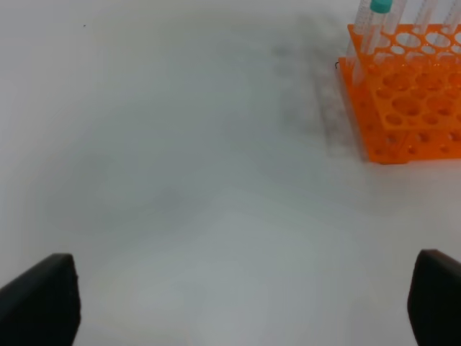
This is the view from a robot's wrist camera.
[request] is the rack located at column 403, row 100 on the gripper's right side
[reply] yes
[request] Estimate how much forward motion is left before the fingertips draw level with the rack located at column 403, row 100. Tell me briefly.
[reply] 31.2 cm or so.
